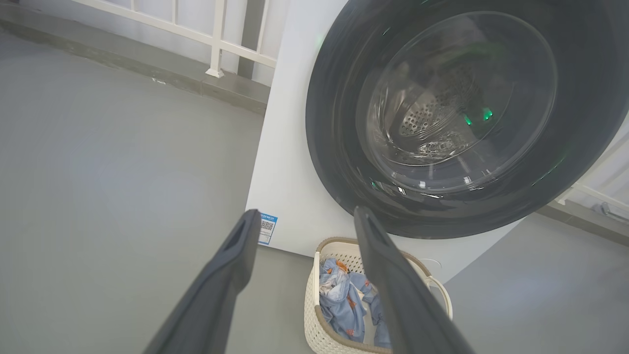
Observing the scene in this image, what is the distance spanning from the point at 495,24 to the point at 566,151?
232 mm

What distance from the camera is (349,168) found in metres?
0.414

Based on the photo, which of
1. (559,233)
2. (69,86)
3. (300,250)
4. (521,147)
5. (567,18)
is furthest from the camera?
(559,233)

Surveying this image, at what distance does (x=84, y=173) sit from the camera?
1.929 ft

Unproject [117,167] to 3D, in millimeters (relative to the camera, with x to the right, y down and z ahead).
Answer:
(-517, -10, 635)

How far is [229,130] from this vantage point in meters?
0.935

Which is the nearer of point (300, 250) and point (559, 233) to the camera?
point (300, 250)

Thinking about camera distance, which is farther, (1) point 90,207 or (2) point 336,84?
(1) point 90,207

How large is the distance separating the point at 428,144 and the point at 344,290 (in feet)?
1.072

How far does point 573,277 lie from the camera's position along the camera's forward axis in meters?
0.965

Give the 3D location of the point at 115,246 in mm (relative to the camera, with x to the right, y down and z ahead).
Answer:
(-399, 152, 482)

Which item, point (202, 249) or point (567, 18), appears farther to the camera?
point (202, 249)

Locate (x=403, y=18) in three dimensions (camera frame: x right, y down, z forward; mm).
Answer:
(114, -194, 304)

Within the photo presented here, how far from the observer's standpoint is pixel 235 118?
1.013 metres

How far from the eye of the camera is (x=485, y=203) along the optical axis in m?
0.444

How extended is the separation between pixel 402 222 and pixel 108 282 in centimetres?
55.3

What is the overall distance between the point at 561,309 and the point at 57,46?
2177 mm

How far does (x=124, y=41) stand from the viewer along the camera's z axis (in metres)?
1.099

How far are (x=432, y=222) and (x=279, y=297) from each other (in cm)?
34.9

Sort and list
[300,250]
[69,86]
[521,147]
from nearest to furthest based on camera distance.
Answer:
[521,147], [300,250], [69,86]

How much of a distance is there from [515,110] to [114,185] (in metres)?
0.863

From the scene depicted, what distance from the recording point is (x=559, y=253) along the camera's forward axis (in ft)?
3.521

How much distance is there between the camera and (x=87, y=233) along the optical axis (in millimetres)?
483
